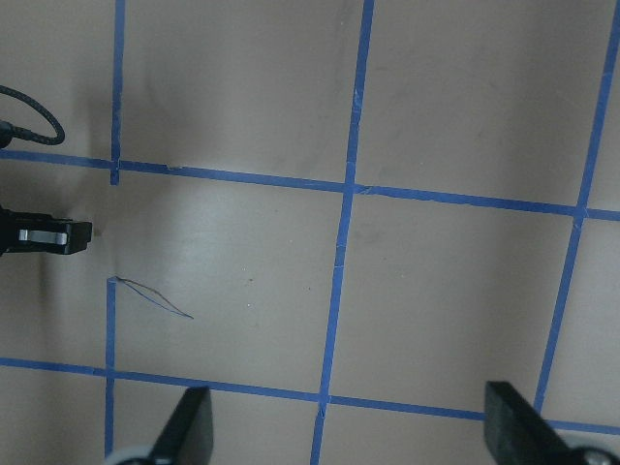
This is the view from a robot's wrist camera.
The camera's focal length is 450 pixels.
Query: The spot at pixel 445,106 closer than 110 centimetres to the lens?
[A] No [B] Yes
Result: B
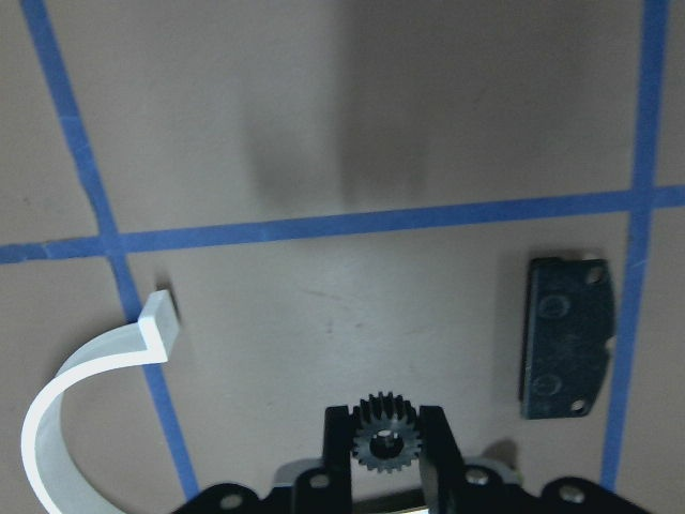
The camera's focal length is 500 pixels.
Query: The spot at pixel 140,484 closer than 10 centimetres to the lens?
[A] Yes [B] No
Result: B
